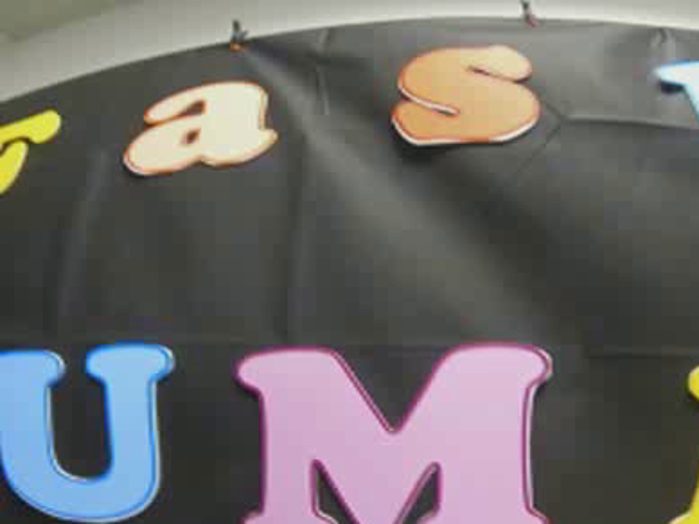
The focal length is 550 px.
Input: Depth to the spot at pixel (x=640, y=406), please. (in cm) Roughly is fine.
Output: 53 cm
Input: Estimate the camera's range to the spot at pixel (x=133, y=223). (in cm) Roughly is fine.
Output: 71 cm
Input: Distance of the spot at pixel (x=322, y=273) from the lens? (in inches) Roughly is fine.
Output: 25 in
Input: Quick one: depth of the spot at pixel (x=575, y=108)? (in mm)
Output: 634 mm
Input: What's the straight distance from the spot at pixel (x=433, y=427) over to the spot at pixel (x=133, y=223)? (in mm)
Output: 502 mm
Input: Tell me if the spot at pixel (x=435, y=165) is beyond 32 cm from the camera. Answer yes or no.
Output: yes
